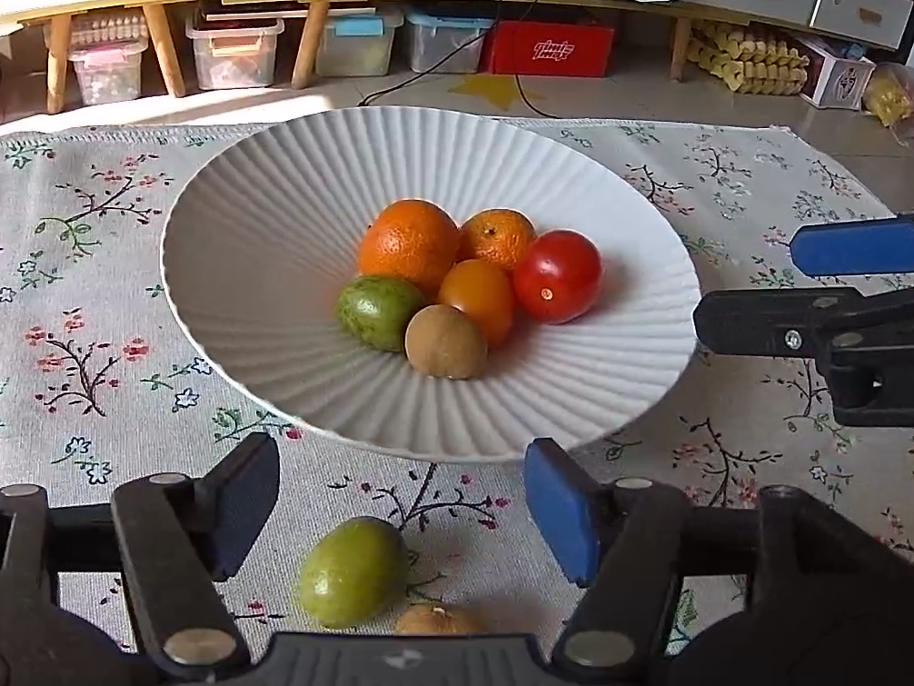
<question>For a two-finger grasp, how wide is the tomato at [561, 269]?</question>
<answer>around 3.2 cm</answer>
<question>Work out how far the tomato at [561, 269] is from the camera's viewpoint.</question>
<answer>around 24.6 cm</answer>
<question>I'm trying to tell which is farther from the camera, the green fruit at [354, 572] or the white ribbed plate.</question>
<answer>the white ribbed plate</answer>
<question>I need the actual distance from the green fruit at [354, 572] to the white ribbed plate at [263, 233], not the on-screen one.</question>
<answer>around 15.1 cm</answer>
